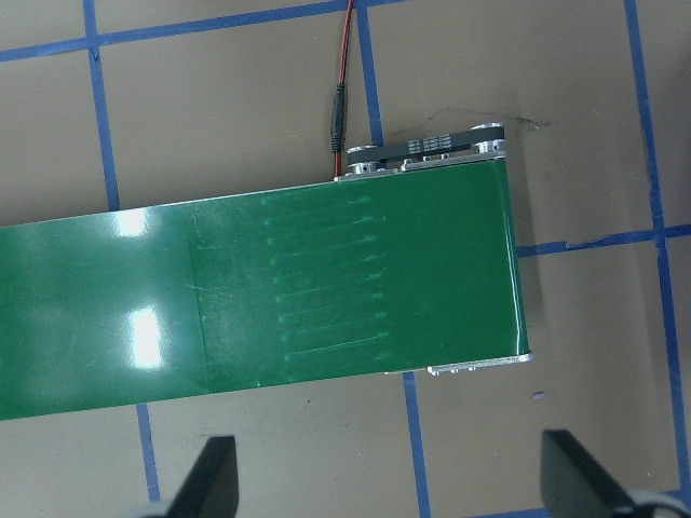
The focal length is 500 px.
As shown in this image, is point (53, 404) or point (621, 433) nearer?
point (53, 404)

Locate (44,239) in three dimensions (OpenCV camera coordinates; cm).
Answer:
(-23.2, -1.3, 37.6)

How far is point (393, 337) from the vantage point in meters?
0.376

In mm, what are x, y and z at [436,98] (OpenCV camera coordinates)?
(74, -137, 435)

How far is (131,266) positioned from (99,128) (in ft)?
0.477

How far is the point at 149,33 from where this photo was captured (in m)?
0.436

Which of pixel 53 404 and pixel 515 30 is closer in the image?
pixel 53 404

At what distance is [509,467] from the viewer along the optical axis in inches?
17.56

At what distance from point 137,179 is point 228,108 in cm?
10.2

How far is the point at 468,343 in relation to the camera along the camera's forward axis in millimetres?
376

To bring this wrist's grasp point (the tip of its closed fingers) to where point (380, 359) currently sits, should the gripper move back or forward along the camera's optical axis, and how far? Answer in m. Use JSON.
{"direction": "forward", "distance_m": 0.217}

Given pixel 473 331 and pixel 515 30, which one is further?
pixel 515 30

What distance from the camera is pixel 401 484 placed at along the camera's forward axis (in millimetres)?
448

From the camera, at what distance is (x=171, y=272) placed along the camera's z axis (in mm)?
378

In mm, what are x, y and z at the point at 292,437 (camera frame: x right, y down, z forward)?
(-54, 163, 447)

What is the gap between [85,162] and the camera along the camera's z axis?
440mm

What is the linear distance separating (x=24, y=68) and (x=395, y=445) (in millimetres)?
470

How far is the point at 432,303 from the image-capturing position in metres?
0.376

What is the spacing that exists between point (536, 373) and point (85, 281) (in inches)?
14.99

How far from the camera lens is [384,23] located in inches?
17.04

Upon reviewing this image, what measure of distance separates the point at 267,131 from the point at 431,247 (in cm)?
18.0

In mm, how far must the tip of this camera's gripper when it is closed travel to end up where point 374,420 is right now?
299

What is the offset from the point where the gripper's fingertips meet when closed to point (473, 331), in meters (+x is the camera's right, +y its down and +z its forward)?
(0.081, -0.003, 0.216)

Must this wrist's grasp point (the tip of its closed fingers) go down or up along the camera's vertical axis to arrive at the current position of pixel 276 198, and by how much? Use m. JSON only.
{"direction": "up", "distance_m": 0.103}

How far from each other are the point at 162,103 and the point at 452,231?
0.904 ft
